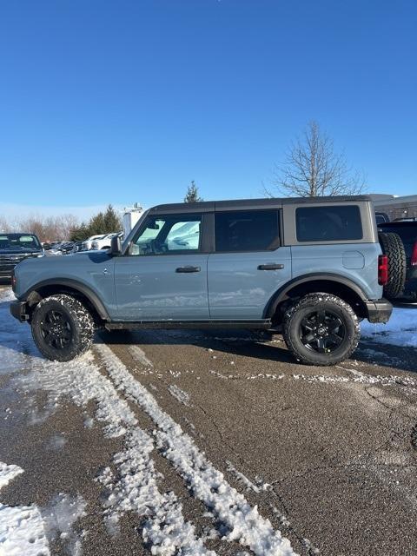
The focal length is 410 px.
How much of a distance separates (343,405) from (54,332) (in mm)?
3617

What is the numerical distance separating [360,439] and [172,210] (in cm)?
336

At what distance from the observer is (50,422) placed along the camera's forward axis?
3.57 meters

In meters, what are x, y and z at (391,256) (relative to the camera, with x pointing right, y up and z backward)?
(2.31, 0.27, -5.13)

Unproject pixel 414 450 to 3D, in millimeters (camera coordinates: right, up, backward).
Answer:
(1520, -1271, -2992)

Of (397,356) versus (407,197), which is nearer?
(397,356)

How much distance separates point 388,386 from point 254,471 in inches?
83.9

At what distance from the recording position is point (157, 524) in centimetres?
226

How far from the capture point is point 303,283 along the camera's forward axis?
491cm

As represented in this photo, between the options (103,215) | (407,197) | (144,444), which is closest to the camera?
(144,444)

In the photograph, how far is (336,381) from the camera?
437 centimetres

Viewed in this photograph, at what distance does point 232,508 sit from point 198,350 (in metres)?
3.38

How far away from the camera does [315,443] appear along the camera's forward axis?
312 centimetres

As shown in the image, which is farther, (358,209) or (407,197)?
(407,197)

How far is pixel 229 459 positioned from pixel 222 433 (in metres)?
0.39

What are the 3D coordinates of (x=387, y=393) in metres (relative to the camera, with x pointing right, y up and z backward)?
(1.78, -1.14, -4.03)

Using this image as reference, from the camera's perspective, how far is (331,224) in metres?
4.83

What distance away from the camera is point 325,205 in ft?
16.0

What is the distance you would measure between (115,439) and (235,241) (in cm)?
268

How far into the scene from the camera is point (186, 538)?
7.03 feet

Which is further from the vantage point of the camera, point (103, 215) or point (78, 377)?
point (103, 215)

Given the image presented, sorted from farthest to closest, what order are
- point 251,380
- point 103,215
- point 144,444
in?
point 103,215, point 251,380, point 144,444

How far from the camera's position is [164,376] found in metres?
4.67
